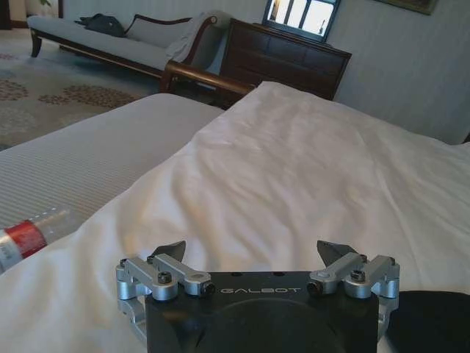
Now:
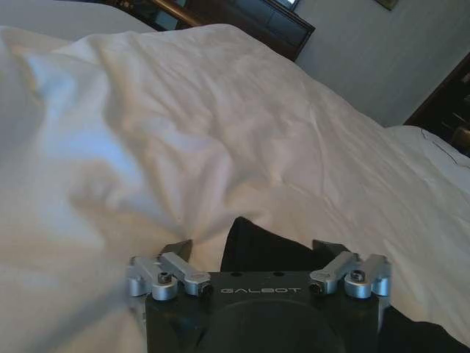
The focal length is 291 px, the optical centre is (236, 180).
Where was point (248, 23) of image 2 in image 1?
[283, 65]
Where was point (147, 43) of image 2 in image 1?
[213, 160]
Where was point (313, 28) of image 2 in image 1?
[350, 54]
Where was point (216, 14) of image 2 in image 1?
[251, 64]
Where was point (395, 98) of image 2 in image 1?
[456, 101]
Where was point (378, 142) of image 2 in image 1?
[457, 182]
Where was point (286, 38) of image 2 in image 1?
[324, 70]
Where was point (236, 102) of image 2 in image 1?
[306, 203]
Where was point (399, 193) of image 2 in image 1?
out of view
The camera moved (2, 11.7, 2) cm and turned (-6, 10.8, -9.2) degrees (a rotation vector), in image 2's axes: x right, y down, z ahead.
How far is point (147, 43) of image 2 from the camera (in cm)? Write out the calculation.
In image 1: (213, 160)
Lens distortion: small
Without the rotation = (213, 160) rotated by (6, -10.8, 9.2) degrees = (162, 120)
Shift in y = 120 - 43 = 77 px
Pixels from centre = 120 - 180 = -60 px
Depth = (focal length · move down - pixels from centre · move ahead) / shift = (291 · 11.7 - (-60) · 2) / 77 = (3404.7 - (-120)) / 77 = 3524.7 / 77 = 45.8 cm
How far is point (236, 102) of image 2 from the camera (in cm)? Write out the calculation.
In image 1: (306, 203)
Lens distortion: small
Without the rotation = (306, 203) rotated by (6, -10.8, 9.2) degrees = (248, 179)
Shift in y = 179 - 102 = 77 px
Pixels from centre = 179 - 180 = -1 px
Depth = (focal length · move down - pixels from centre · move ahead) / shift = (291 · 11.7 - (-1) · 2) / 77 = (3404.7 - (-2)) / 77 = 3406.7 / 77 = 44.2 cm
